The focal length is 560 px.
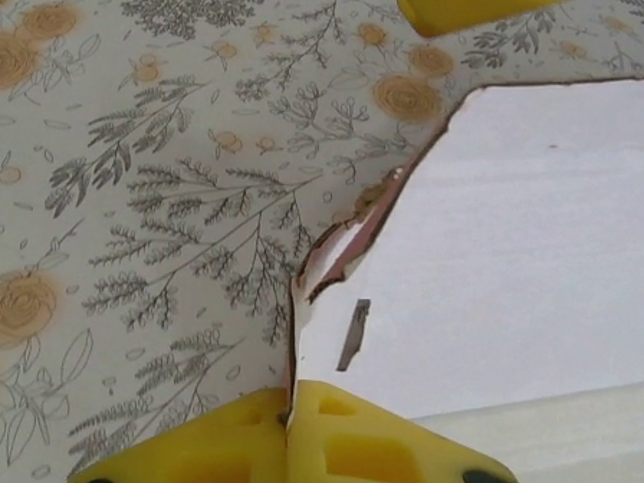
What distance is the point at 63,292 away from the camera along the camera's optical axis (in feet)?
0.692

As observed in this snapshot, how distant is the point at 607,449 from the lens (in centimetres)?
23.2

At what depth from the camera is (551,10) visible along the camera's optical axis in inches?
15.55

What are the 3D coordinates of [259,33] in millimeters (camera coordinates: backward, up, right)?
(-318, 121, -37)

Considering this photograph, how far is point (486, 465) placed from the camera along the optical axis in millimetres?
69

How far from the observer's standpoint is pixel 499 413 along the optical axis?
0.230 m

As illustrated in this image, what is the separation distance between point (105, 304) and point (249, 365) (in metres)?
0.060

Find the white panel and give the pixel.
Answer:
(559, 250)

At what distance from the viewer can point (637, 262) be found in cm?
17.9

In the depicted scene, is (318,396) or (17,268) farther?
(17,268)

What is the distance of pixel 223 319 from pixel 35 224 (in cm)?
8.9

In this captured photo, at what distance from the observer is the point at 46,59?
0.274 m

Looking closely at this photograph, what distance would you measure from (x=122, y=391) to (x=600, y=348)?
0.587 feet

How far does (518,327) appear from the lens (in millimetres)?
197

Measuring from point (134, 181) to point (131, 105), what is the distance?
4.8 cm

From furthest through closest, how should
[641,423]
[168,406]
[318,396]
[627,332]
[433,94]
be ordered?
[433,94] → [641,423] → [627,332] → [168,406] → [318,396]

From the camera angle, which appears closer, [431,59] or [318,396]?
[318,396]

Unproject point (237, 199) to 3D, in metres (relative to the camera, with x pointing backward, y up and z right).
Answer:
(-0.252, 0.019, -0.038)
